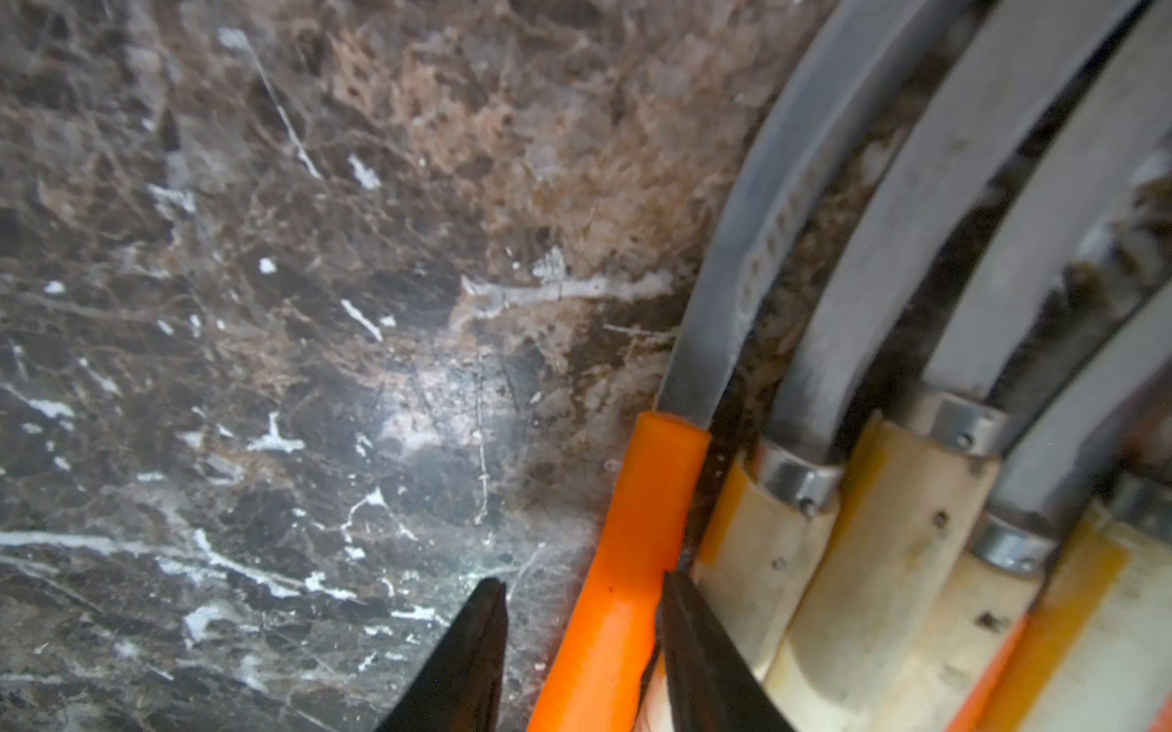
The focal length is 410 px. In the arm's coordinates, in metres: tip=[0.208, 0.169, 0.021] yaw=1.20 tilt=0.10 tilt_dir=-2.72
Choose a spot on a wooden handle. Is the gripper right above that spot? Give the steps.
Wooden handle: pixel (913, 486)
Where the gripper would land: (587, 588)
Error right in the image ≈ 0.059 m
Error up in the image ≈ 0.037 m
Image right, in the arm's axes = (cos(yaw), sin(yaw)) = (cos(1.20), sin(1.20)) = (0.362, 0.932)
Image up, in the arm's axes = (-sin(yaw), cos(yaw)) = (-0.932, 0.362)
Move = error right × image right + error up × image up = 0.059 × (0.362, 0.932) + 0.037 × (-0.932, 0.362) = (-0.013, 0.068) m
Target = tip + move = (0.208, 0.169) + (-0.013, 0.068) = (0.195, 0.237) m
Length of the move = √((-0.013)² + 0.068²) = 0.069 m
Lined up (within 0.02 m)? 0.069 ≥ 0.02, so no
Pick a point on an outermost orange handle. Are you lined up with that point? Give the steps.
Outermost orange handle: pixel (588, 699)
Where the gripper would land: (587, 588)
Error right in the image ≈ 0.001 m
Error up in the image ≈ -0.027 m
Image right, in the arm's axes = (cos(yaw), sin(yaw)) = (cos(1.20), sin(1.20)) = (0.362, 0.932)
Image up, in the arm's axes = (-sin(yaw), cos(yaw)) = (-0.932, 0.362)
Move = error right × image right + error up × image up = 0.001 × (0.362, 0.932) + (-0.027) × (-0.932, 0.362) = (0.026, -0.009) m
Target = tip + move = (0.208, 0.169) + (0.026, -0.009) = (0.234, 0.160) m
Length of the move = √(0.026² + (-0.009)²) = 0.028 m
Lined up (within 0.02 m)? 0.028 ≥ 0.02, so no
